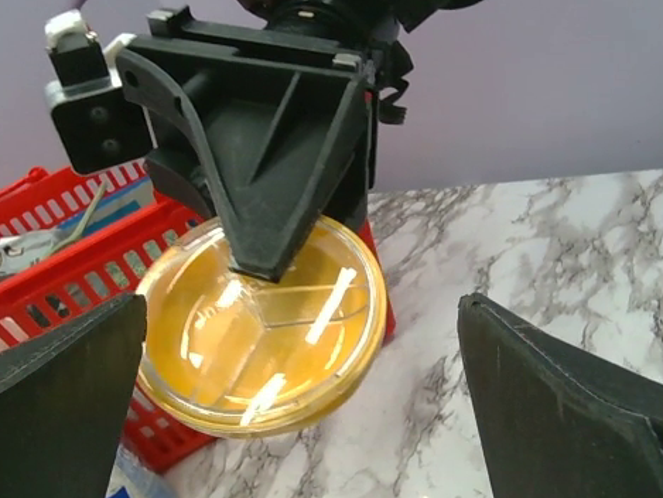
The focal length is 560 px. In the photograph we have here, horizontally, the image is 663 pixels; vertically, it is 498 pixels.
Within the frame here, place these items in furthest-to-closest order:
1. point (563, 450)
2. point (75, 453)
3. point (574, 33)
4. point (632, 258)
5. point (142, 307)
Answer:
point (574, 33)
point (632, 258)
point (142, 307)
point (75, 453)
point (563, 450)

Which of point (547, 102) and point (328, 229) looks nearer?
point (328, 229)

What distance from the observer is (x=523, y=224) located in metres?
0.608

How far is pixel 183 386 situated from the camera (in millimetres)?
148

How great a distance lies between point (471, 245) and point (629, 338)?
8.31 inches

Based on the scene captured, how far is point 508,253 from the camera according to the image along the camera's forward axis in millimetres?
577

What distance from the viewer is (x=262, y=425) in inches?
5.42

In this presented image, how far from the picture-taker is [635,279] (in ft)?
1.573

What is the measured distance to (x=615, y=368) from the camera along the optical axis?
0.096m

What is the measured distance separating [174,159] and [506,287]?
0.384 metres

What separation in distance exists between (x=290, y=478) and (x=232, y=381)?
0.330 meters

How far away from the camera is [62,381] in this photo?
0.104 metres

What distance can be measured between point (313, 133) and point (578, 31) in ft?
1.728

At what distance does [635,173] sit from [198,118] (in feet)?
1.840

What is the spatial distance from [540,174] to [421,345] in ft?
1.093

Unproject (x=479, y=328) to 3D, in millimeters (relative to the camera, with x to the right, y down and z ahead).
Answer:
(35, 19, 131)

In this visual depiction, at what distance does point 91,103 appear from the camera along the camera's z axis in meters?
0.248

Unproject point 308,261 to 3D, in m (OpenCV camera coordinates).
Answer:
(-0.007, 0.004, 0.170)

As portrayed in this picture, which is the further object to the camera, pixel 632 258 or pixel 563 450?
pixel 632 258

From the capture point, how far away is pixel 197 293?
168 mm

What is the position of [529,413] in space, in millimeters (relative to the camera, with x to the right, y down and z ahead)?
(36, 30, 101)

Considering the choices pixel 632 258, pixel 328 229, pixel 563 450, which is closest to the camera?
pixel 563 450
